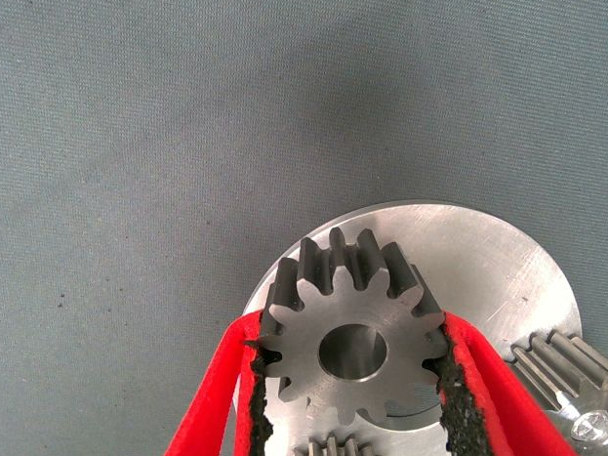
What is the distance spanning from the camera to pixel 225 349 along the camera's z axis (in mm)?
80

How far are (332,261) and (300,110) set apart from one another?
64 millimetres

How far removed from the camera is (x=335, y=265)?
0.080 meters

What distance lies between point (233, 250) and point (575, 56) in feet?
0.445

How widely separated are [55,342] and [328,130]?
131 mm

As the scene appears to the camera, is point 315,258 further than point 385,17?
No

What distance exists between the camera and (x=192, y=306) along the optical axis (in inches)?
5.72

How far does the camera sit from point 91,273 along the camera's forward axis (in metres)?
0.141

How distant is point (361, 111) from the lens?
0.422 ft

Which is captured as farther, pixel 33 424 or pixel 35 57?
pixel 33 424

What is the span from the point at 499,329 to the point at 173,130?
14.0 centimetres

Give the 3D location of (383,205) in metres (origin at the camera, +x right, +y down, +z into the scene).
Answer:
(0.028, -0.008, 0.134)

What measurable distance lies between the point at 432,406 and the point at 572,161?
4.39 inches

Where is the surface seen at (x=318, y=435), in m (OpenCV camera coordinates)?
(0.006, 0.085, 0.154)

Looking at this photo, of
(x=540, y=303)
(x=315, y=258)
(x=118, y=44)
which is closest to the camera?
(x=315, y=258)

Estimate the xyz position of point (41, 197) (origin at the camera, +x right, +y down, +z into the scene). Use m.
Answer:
(-0.091, -0.010, 0.133)

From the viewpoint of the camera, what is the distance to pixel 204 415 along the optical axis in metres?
0.067

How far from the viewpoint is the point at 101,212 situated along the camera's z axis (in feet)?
0.442

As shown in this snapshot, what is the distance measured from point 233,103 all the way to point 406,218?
7.0 centimetres

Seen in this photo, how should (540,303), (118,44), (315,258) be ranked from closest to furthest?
(315,258), (118,44), (540,303)

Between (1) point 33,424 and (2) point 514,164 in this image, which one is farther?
(1) point 33,424

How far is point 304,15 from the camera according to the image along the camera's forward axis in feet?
0.395

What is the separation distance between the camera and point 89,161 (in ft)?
0.426
